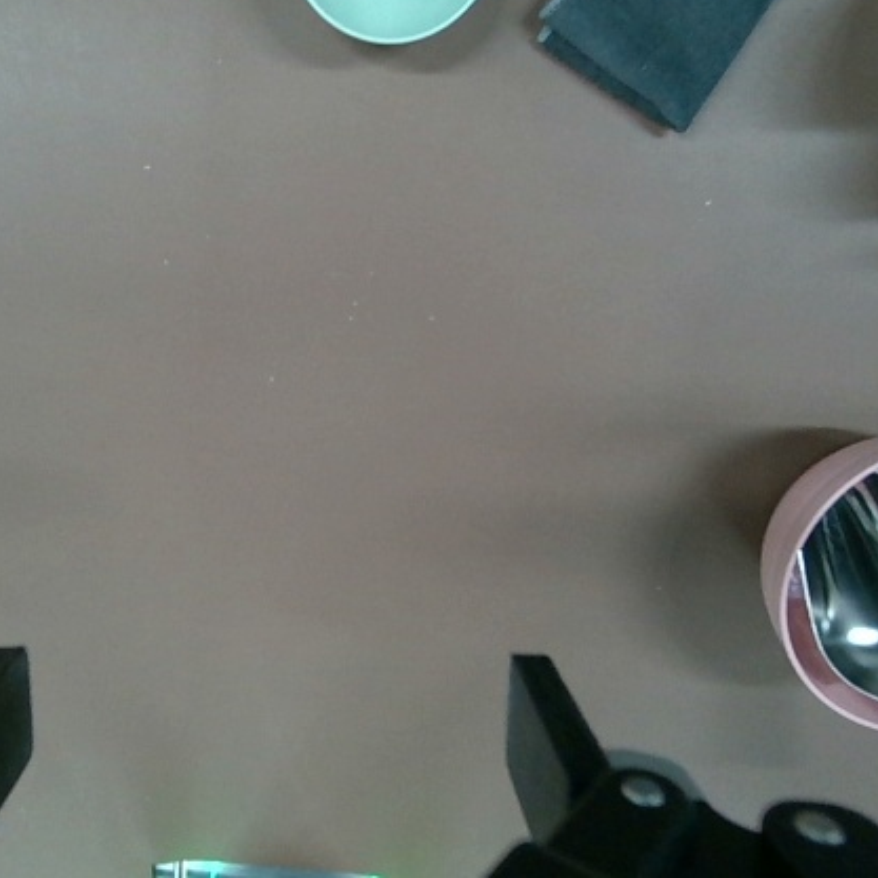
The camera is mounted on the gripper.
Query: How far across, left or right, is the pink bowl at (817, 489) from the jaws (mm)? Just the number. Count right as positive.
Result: 311
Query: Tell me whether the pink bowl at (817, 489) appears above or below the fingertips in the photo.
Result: above
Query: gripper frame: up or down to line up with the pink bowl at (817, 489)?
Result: down
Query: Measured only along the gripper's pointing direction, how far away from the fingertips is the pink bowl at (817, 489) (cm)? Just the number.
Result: 32.1
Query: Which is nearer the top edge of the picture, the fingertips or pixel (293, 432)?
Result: pixel (293, 432)
